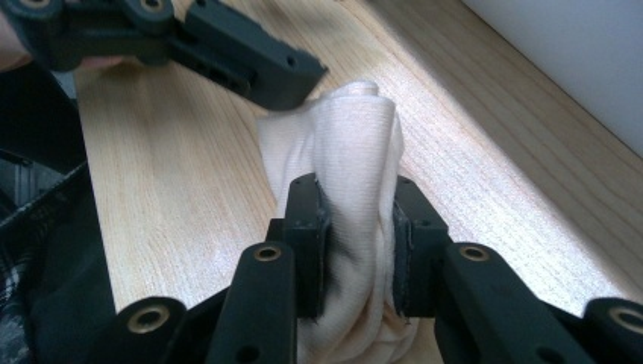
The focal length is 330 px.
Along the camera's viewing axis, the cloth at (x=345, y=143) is 7.7 cm out.
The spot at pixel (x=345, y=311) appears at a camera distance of 7.3 cm.
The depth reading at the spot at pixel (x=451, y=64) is 13.3 cm.
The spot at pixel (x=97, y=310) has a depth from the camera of 22.0 cm.
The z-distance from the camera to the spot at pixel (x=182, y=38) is 8.7 cm.
